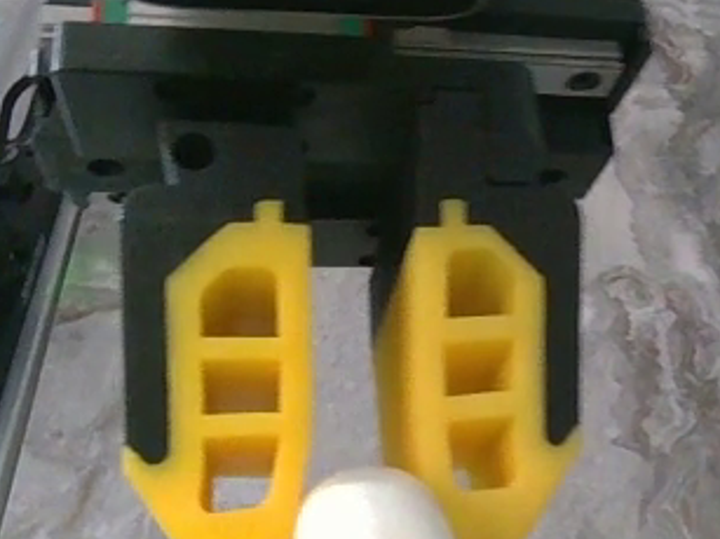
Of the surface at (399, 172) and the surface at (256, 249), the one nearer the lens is the surface at (256, 249).
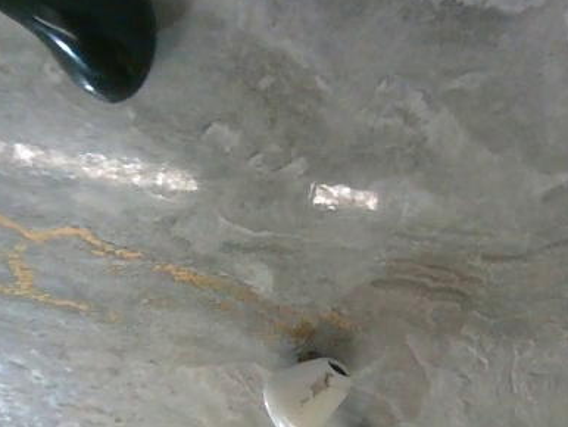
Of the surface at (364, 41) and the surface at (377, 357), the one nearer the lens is the surface at (364, 41).
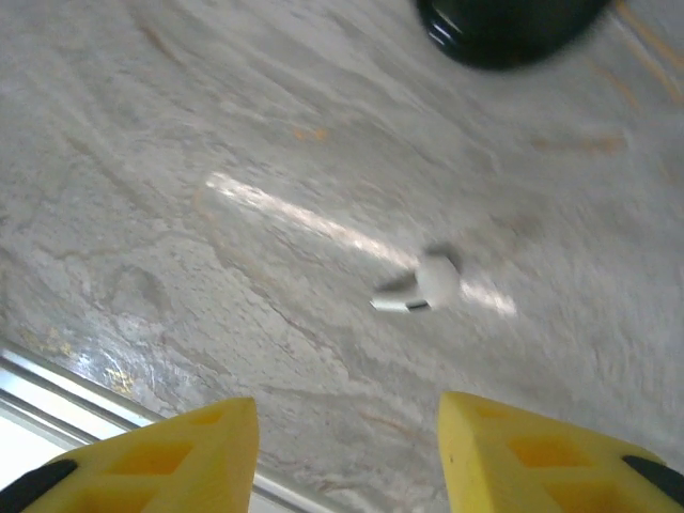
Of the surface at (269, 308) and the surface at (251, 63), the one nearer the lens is the surface at (251, 63).
